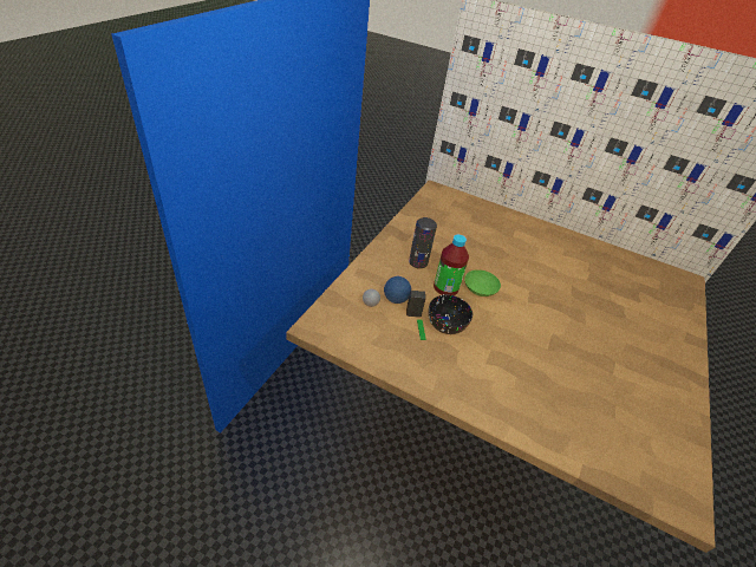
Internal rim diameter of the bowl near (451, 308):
0.099 m
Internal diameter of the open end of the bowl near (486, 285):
0.090 m
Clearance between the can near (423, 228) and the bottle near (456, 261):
0.051 m
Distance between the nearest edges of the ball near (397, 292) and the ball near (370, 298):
0.012 m
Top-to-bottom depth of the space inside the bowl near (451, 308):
0.042 m
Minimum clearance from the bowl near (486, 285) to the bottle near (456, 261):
0.009 m
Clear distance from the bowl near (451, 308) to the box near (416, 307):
0.011 m
